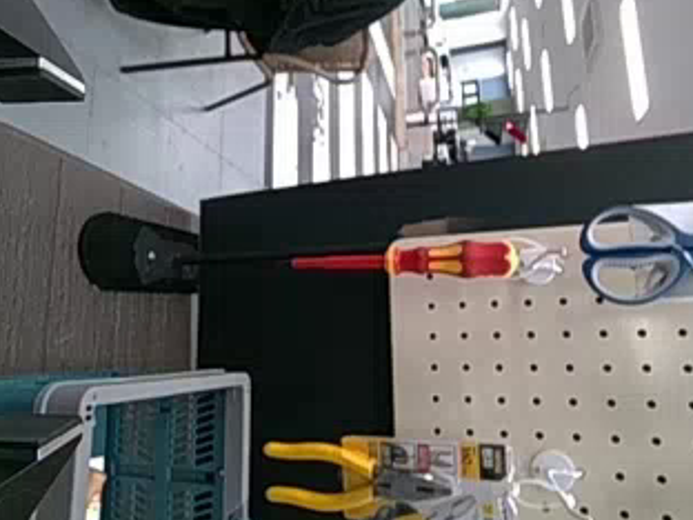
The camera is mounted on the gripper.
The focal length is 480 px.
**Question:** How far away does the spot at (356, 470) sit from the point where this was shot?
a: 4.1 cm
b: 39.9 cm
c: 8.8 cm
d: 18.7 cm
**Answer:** b: 39.9 cm

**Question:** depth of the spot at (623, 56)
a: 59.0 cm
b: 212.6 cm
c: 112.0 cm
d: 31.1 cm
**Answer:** b: 212.6 cm

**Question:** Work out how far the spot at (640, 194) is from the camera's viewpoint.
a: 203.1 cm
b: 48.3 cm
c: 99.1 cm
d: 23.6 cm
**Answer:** b: 48.3 cm

